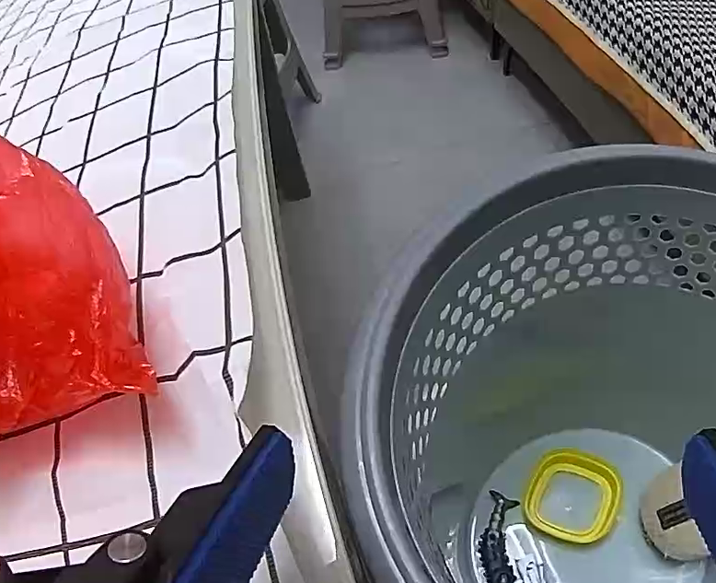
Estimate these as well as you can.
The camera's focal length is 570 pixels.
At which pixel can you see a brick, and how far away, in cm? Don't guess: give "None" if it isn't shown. None
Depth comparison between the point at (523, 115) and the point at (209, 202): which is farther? the point at (523, 115)
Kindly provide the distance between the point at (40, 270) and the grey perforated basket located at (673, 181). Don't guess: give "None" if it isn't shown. 26.6 cm
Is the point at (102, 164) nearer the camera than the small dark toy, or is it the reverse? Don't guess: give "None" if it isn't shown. the point at (102, 164)
